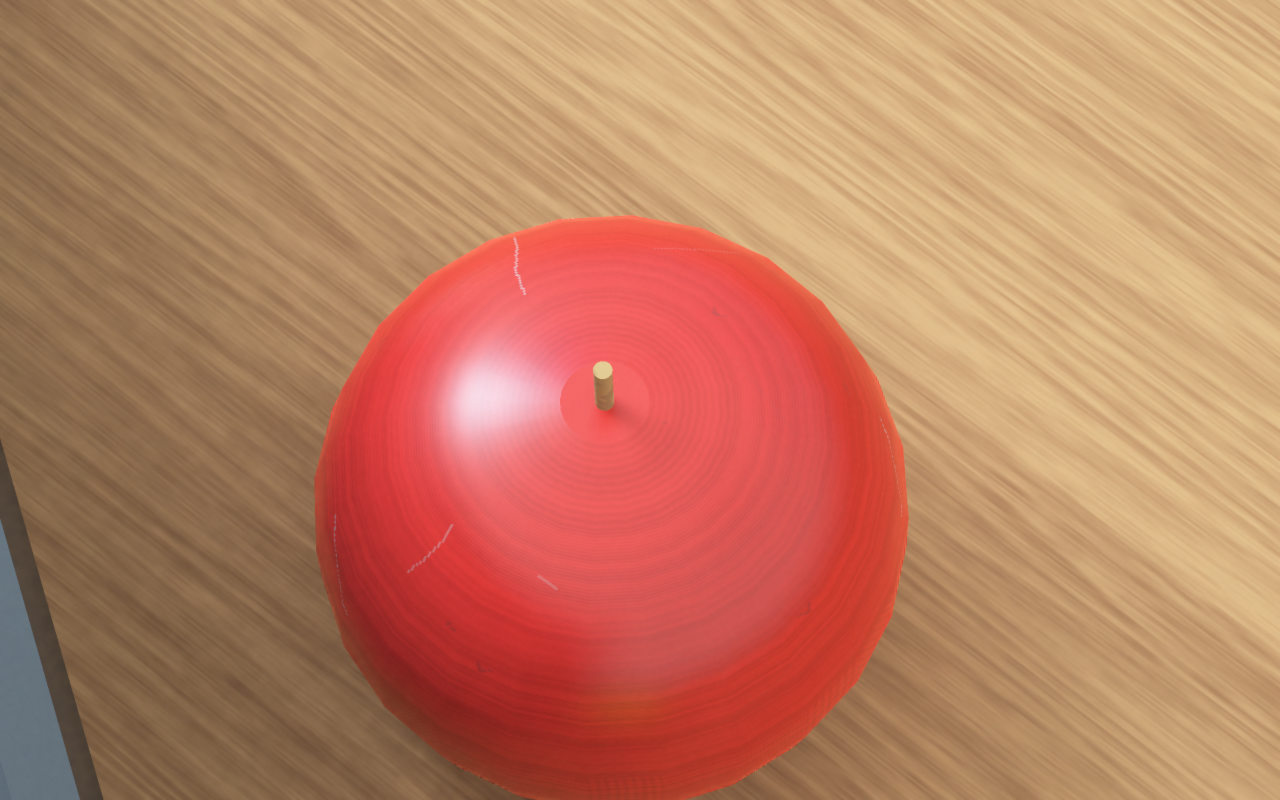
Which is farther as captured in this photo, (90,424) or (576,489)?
(90,424)

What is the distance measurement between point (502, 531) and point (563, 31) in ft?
0.433

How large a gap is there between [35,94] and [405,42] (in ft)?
0.186

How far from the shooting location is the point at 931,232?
0.742 meters

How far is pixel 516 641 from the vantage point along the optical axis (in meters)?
0.649

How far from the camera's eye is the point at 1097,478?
0.725 m

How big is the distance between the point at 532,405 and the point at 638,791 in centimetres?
5.7

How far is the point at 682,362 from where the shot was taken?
653mm

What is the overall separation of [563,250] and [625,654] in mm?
57

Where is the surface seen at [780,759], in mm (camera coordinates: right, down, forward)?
(20, 51, 708)

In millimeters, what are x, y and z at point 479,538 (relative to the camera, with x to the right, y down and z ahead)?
(-21, 18, 648)

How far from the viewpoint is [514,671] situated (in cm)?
65.0

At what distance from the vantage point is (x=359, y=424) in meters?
0.664

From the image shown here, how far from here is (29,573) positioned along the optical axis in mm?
663

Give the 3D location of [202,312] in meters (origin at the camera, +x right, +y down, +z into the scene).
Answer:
(-0.065, -0.013, 0.738)

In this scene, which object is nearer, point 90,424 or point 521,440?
point 521,440

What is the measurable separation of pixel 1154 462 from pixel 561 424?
0.380 ft

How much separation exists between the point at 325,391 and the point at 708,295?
0.302 feet

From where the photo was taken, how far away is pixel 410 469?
2.145ft

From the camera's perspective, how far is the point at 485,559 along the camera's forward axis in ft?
2.124
